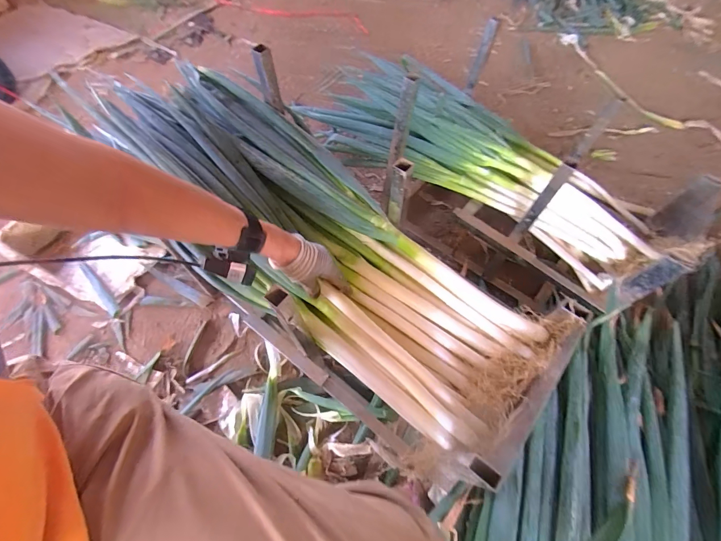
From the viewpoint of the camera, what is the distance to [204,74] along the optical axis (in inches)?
27.07

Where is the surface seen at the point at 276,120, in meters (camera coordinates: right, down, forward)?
(-0.161, -0.287, 0.677)

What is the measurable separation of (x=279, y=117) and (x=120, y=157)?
0.417 metres

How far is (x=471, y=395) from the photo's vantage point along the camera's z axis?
1.830ft

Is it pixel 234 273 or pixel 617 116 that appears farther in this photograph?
pixel 617 116

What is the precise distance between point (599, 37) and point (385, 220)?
4.732ft

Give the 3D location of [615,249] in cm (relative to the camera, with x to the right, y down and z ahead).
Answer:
(49.4, -4.1, 68.5)

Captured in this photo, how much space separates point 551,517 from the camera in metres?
0.465

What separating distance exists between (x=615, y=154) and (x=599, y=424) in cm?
96.6

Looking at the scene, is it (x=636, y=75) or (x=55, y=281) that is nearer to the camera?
(x=55, y=281)

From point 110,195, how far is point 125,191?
13mm

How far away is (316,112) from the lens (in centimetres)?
93.6

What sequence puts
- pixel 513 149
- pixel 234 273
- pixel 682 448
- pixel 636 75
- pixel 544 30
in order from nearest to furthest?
1. pixel 234 273
2. pixel 682 448
3. pixel 513 149
4. pixel 636 75
5. pixel 544 30

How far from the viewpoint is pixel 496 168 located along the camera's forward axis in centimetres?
78.0

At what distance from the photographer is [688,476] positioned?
1.617 ft

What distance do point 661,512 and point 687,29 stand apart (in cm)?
171.9

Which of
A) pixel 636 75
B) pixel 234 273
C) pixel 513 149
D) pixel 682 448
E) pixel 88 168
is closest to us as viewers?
pixel 88 168

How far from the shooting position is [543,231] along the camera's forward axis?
2.431 feet

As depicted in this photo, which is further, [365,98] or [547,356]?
[365,98]

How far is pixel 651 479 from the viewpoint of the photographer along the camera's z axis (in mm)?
477

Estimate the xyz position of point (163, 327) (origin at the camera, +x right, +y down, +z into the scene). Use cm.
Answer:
(-47.7, 13.8, 85.5)

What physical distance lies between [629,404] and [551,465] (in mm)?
154

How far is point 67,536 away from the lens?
24.3 centimetres
